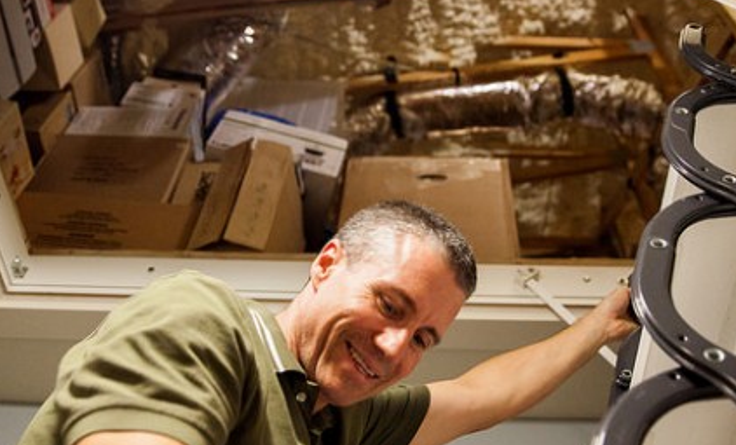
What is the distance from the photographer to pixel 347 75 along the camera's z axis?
3.08 m

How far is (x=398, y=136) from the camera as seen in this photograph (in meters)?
2.80

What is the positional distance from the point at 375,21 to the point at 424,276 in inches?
83.5

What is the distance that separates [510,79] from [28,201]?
1.63m

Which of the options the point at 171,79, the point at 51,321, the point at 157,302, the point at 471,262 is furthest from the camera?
the point at 171,79

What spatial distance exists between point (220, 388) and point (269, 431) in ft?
0.54

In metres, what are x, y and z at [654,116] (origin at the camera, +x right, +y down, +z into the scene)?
(0.99, -0.37, 2.68)

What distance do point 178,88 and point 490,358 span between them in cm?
151

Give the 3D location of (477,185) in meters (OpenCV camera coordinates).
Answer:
(0.28, -0.09, 2.02)

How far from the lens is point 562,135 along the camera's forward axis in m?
3.13

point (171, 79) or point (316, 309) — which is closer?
point (316, 309)

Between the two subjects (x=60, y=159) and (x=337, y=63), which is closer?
(x=60, y=159)

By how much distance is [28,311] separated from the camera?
164 centimetres

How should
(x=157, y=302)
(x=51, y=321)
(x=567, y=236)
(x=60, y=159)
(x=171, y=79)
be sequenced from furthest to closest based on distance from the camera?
(x=567, y=236), (x=171, y=79), (x=60, y=159), (x=51, y=321), (x=157, y=302)

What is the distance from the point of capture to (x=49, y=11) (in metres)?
2.30

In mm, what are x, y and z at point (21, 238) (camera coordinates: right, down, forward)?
(-718, 34, 1696)

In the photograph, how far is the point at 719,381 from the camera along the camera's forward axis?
25.4 inches

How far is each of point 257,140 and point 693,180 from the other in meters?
1.47

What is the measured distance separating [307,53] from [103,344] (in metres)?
2.34

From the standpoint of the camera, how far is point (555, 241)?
3083mm

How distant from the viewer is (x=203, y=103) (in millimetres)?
2574

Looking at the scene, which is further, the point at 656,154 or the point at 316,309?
the point at 656,154

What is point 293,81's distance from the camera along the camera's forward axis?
9.27 ft
